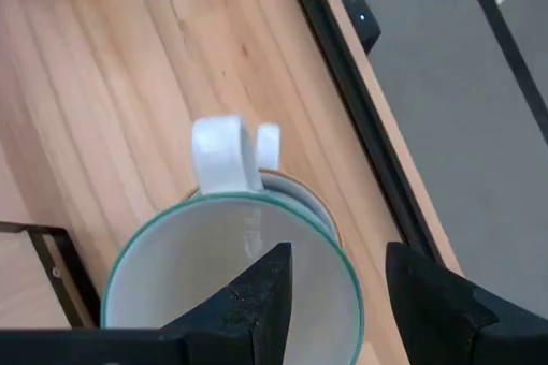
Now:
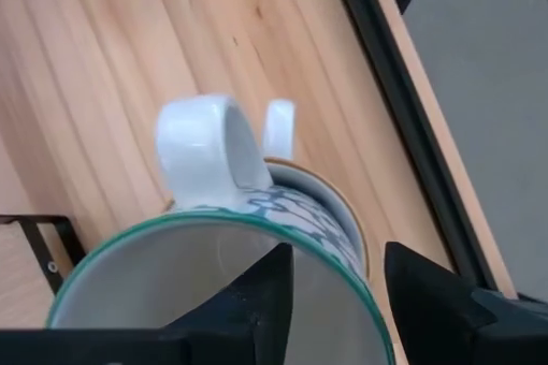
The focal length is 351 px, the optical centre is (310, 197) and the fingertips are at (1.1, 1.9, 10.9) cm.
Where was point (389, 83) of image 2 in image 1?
[357, 113]
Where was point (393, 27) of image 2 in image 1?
[360, 66]
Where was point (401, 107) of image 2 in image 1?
[367, 132]
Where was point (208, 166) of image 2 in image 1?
[227, 170]
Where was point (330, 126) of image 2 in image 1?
[308, 147]
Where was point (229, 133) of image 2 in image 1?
[242, 146]
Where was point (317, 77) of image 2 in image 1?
[297, 107]
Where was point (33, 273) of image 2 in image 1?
[39, 278]
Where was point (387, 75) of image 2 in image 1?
[356, 106]
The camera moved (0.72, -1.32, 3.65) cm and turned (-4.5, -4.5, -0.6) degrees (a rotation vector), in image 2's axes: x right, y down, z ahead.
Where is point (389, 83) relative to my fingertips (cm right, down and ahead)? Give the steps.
In image 1: (357, 113)
Lens distortion: small
Without the rotation = (357, 113) rotated by (4.5, 4.5, 0.6) degrees = (388, 82)
Parallax in x = 388 - 389 = -1 px, too small to triangulate
Depth ≈ 26.8 cm
Right of the camera = (x - centre x) × depth / focal length = (389 - 310) × 26.8 / 351 = 6.0 cm
Down from the camera = (y - centre y) × depth / focal length = (83 - 197) × 26.8 / 351 = -8.7 cm
Offset = (right, down, depth) - fingertips = (6.0, -8.7, 26.8) - (1.1, 1.9, 10.9) = (4.9, -10.6, 15.9) cm
Between the fingers? no
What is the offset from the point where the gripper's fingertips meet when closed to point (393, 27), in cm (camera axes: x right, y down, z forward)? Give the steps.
In image 1: (360, 66)
Lens distortion: small
Without the rotation = (360, 66) rotated by (4.5, 4.5, 0.6) degrees = (392, 32)
Parallax in y = 32 - 27 = 5 px, too small to triangulate
Depth ≈ 27.5 cm
Right of the camera ≈ 6.6 cm
Down from the camera ≈ -13.5 cm
Offset = (right, down, depth) - fingertips = (6.6, -13.5, 27.5) - (1.1, 1.9, 10.9) = (5.5, -15.4, 16.6) cm
Between the fingers? no
